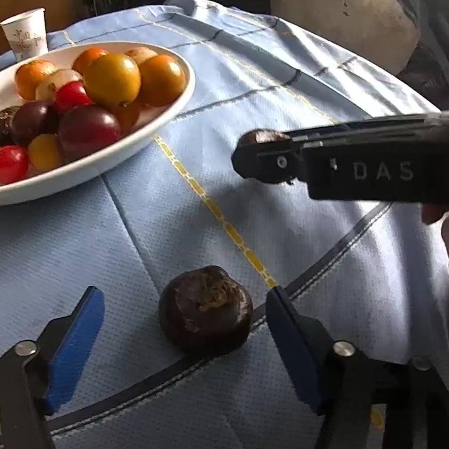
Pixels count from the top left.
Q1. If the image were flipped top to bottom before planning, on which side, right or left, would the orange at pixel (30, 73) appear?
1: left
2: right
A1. 1

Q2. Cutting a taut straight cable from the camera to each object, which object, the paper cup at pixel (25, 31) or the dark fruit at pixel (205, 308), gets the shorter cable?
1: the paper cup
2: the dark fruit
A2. 2

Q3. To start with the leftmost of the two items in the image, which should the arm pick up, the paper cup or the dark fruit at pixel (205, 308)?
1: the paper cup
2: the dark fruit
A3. 1

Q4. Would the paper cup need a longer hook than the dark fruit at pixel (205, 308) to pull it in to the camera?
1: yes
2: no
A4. 1

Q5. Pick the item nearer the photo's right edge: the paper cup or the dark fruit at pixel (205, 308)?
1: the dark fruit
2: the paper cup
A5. 1

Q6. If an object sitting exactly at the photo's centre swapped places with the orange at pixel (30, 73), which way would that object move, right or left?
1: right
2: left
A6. 2

